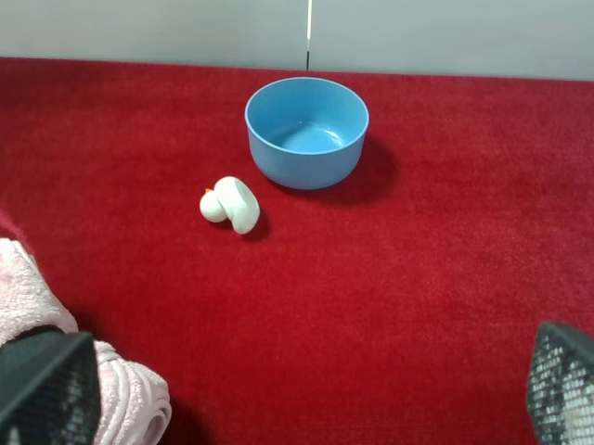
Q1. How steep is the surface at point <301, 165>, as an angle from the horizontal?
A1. 81°

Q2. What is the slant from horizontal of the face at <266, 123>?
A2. 73°

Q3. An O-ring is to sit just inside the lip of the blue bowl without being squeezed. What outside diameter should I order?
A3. 4.3 inches

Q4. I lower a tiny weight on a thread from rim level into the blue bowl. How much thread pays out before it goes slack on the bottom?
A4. 2.1 inches

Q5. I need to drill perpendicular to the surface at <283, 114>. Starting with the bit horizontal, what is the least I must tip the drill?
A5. 16°

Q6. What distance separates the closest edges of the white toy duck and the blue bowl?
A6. 1.3 inches

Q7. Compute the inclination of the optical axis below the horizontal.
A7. 49°

